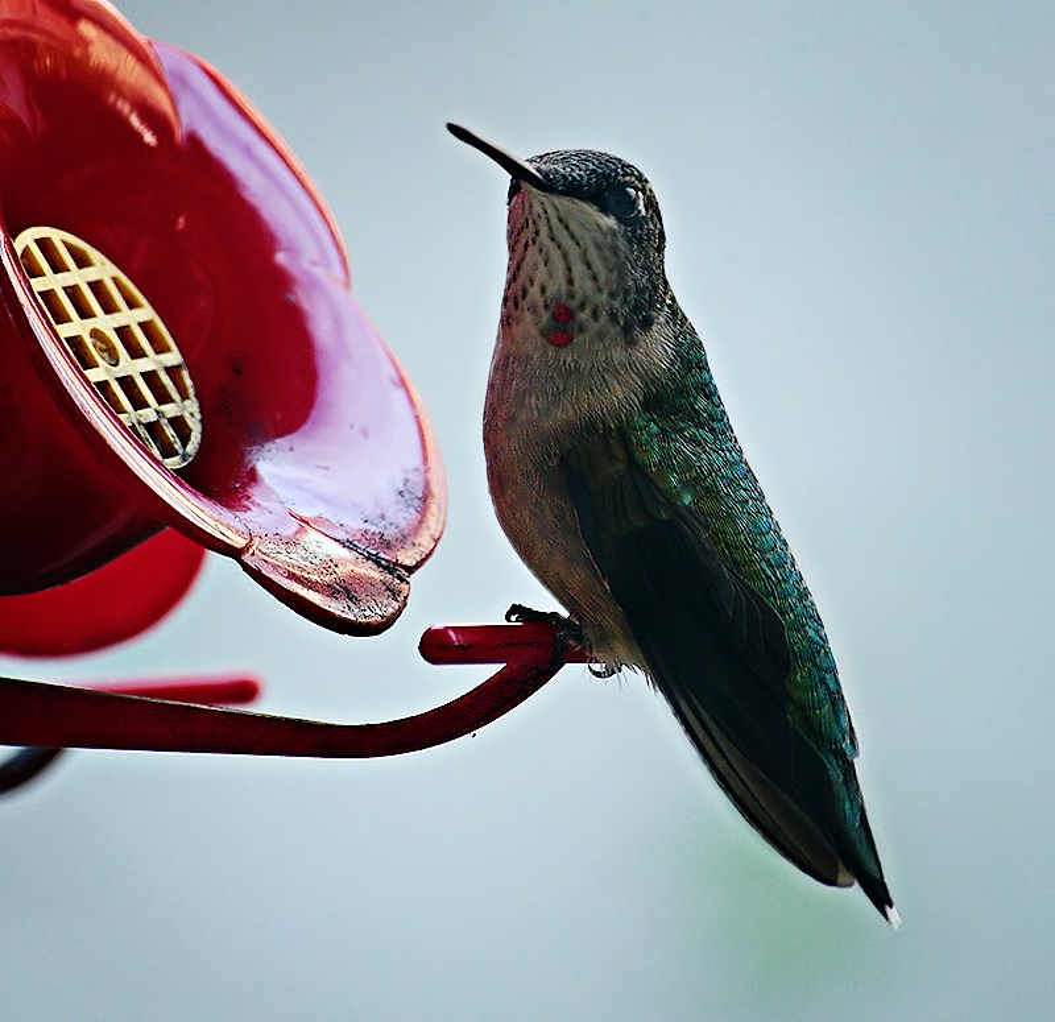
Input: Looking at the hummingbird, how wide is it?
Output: 22 mm
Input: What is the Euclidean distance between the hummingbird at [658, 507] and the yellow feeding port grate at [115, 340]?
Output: 53 mm
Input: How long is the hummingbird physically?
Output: 84 mm
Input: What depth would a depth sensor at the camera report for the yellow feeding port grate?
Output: 198 mm
